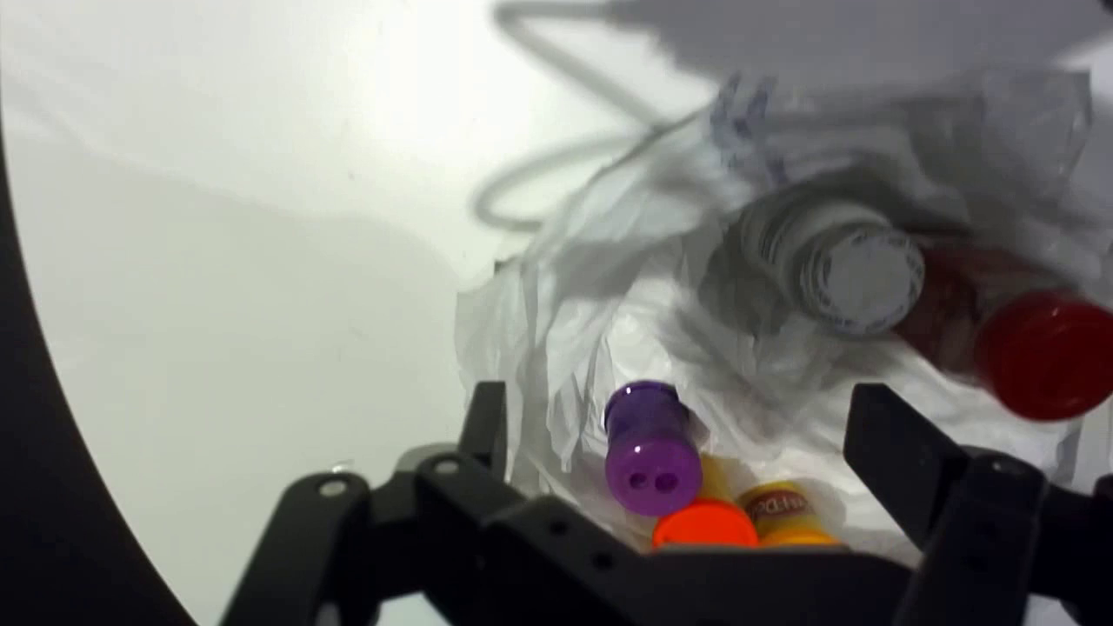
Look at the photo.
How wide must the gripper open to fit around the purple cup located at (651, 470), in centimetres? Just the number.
4.2
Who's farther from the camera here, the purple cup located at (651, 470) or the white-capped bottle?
purple cup
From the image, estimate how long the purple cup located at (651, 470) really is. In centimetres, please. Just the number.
7.1
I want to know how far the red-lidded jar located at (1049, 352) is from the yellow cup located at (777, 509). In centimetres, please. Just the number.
16.2
